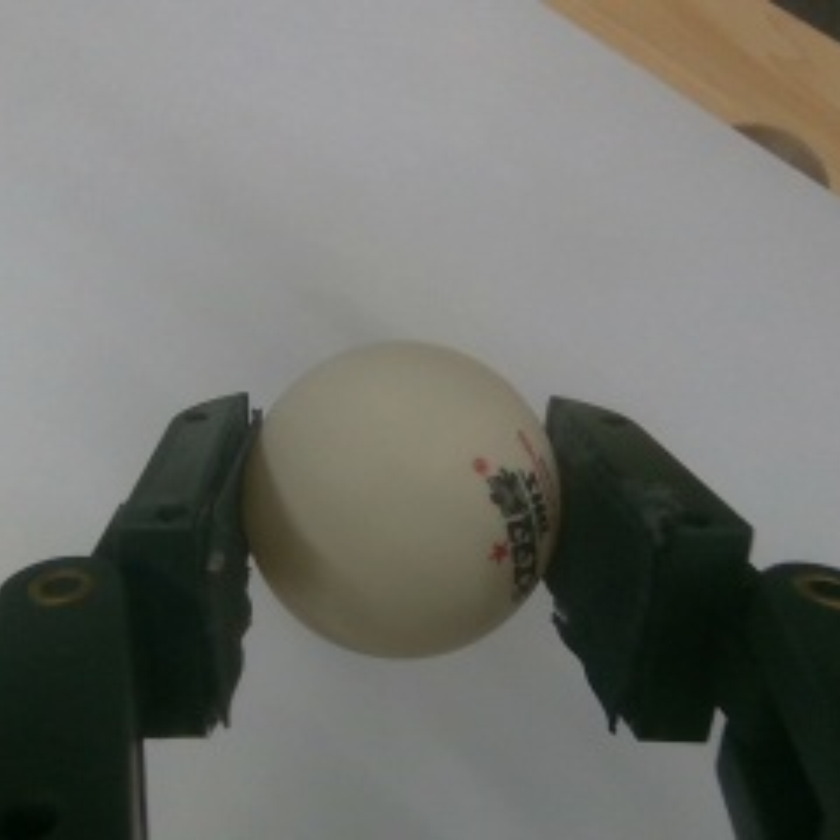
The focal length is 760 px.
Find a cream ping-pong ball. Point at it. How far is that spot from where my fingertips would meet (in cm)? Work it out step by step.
Where the fingertips would meet: pixel (380, 463), depth ≈ 11.2 cm
Cream ping-pong ball: pixel (344, 551), depth ≈ 8.1 cm
Forward = object depth - fingertip depth = 8.1 - 11.2 = -3.1 cm
Right of the fingertips ≈ -0.6 cm
Down from the fingertips ≈ 0.8 cm
Distance = sqrt(forward^2 + right^2 + down^2) = sqrt((-3.1)^2 + (-0.6)^2 + 0.8^2) = 3.3 cm
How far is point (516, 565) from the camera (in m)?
0.08
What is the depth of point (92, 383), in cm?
22.5
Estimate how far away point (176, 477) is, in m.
0.08
